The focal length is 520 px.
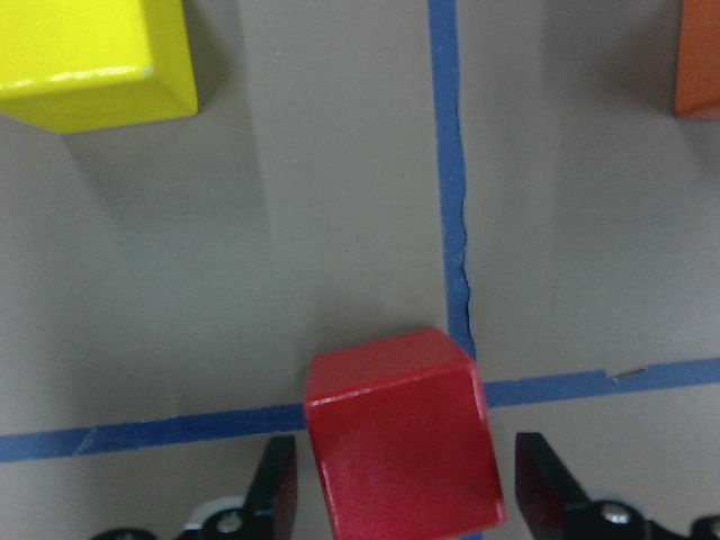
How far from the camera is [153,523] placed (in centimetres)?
19.4

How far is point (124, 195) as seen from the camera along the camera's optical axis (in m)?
0.18

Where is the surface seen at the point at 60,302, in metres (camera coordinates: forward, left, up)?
(0.185, 0.107, -0.011)

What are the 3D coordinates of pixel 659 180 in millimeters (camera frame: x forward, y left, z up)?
(194, -111, 34)

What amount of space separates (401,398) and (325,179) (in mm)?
83

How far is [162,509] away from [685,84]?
0.803 feet

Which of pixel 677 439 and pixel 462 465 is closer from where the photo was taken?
pixel 462 465

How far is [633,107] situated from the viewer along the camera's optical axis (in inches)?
7.51

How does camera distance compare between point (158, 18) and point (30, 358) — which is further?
point (30, 358)

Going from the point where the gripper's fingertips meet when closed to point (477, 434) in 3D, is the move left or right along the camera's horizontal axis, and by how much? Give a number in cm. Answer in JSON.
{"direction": "right", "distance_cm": 2.0}

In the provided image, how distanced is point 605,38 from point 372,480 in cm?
17.1

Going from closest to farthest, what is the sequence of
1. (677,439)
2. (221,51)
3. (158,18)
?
(158,18) → (221,51) → (677,439)

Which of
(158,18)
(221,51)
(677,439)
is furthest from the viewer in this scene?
(677,439)

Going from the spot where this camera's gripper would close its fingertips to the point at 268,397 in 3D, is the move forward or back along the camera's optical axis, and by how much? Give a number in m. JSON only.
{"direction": "forward", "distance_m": 0.032}

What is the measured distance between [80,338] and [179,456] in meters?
0.06

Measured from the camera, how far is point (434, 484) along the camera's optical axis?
0.15 metres

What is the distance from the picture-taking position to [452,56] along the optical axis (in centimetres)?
18.5

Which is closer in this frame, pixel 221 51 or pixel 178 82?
pixel 178 82

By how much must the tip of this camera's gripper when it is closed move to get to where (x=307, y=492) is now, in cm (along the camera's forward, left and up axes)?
(3.6, 3.3, -2.6)

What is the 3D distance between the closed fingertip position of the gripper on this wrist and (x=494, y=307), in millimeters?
67

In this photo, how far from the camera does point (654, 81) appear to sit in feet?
0.62

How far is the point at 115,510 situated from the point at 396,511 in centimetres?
11.2

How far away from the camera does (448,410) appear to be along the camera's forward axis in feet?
0.49

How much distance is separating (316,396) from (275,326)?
4.8cm

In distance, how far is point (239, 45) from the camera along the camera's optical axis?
0.18 meters

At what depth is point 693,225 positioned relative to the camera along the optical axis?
0.20m

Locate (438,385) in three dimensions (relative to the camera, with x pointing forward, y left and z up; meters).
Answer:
(0.148, -0.021, -0.032)
